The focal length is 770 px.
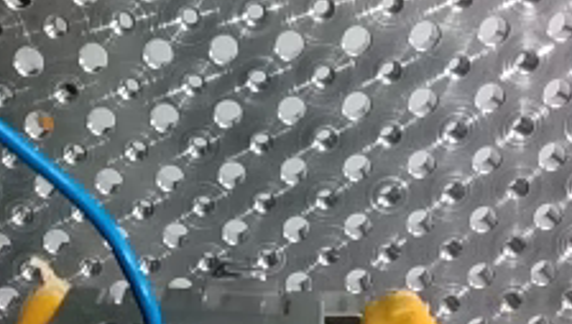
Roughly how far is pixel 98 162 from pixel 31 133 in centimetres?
2.3

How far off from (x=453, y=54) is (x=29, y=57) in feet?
0.424

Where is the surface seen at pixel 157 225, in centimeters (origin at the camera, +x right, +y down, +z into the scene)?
(-4.3, 2.1, 25.0)

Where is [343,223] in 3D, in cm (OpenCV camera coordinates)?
(1.9, 2.0, 25.3)

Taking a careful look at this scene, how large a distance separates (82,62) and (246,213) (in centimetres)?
7.1

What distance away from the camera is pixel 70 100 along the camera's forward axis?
237mm

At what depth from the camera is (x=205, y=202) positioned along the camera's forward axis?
0.251 m

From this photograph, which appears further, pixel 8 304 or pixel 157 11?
pixel 8 304

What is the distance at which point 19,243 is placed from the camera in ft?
0.818

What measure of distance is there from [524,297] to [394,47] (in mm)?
97

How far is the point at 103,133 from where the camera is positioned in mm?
240

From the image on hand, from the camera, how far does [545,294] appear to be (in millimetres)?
265

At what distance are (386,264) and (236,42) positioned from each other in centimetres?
8.9

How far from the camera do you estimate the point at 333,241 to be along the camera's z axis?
0.255m

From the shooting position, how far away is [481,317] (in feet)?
0.873

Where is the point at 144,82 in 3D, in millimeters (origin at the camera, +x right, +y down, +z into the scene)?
(-44, -25, 237)

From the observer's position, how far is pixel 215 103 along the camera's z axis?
0.240 m

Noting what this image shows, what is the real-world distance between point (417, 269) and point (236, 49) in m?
0.095

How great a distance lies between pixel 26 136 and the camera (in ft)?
0.785

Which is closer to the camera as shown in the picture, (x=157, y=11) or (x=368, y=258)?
(x=157, y=11)
